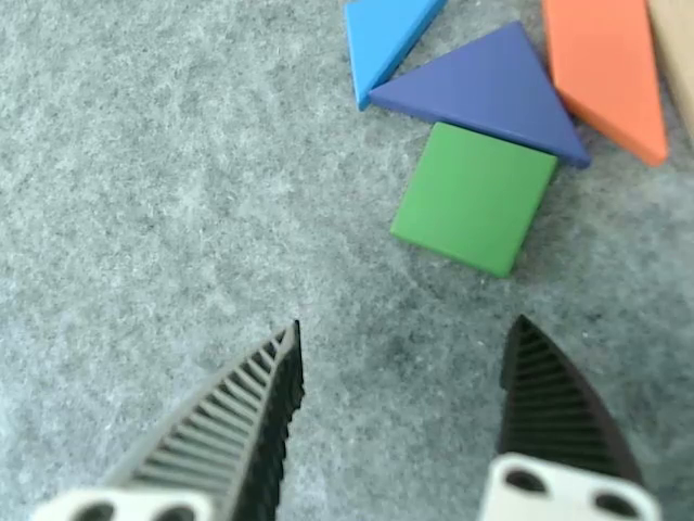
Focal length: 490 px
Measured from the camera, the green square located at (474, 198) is 123 mm away.
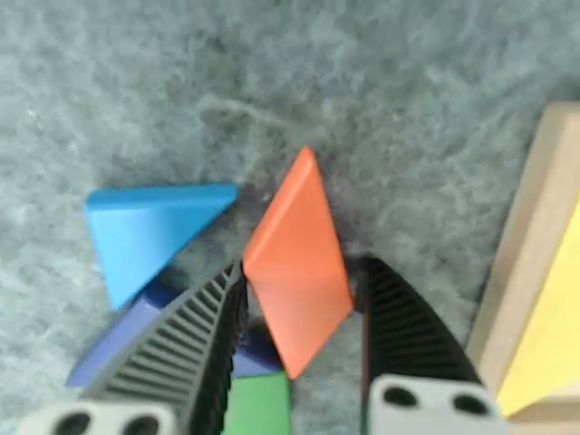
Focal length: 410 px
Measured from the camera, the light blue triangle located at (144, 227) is 97 mm away.
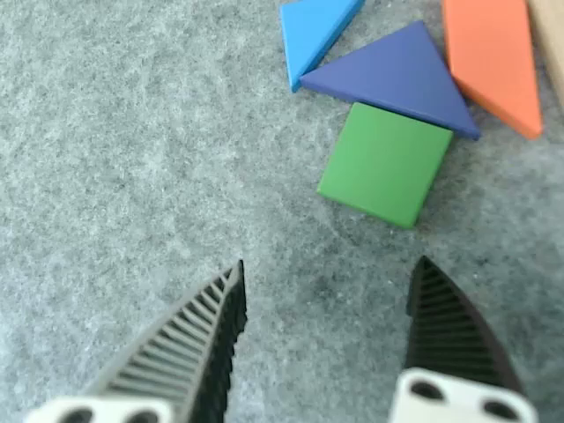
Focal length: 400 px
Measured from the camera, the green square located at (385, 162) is 122 mm away.
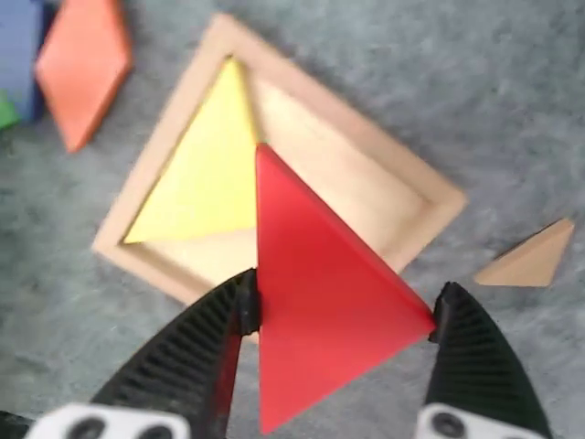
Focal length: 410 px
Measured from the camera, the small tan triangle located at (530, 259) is 192 mm away.
